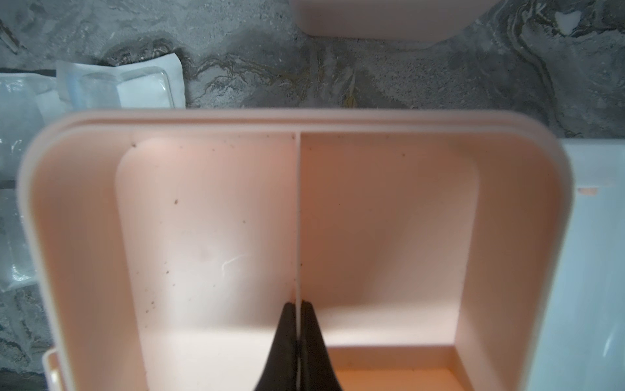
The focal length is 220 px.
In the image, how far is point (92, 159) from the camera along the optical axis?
3.04 inches

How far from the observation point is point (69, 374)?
0.081m

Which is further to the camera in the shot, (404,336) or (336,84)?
(336,84)

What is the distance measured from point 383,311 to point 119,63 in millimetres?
292

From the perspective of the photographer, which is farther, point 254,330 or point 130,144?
point 254,330

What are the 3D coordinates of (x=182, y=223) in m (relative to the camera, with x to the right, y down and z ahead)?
(-0.059, 0.012, 0.097)

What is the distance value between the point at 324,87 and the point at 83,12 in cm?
23.5

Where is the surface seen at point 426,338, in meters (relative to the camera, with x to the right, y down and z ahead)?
(0.060, 0.071, 0.122)

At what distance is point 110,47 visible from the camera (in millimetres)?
196

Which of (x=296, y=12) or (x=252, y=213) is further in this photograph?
(x=296, y=12)

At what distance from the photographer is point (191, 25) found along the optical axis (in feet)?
0.643

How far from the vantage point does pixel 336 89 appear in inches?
8.20

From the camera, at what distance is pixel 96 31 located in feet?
0.637

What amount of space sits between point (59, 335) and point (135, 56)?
0.222 meters

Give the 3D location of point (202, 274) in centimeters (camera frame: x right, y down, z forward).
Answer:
(-5.4, 3.6, 10.6)

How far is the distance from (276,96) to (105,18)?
172 mm

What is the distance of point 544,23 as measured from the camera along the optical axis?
205 mm

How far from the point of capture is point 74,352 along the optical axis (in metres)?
0.082

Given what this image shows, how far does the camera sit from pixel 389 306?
0.386ft

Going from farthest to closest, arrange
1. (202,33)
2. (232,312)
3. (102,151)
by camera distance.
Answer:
(202,33) > (232,312) > (102,151)

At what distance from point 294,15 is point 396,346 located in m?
0.248

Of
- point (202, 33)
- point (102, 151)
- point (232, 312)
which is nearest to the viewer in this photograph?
point (102, 151)

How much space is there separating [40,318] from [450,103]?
48.3 centimetres
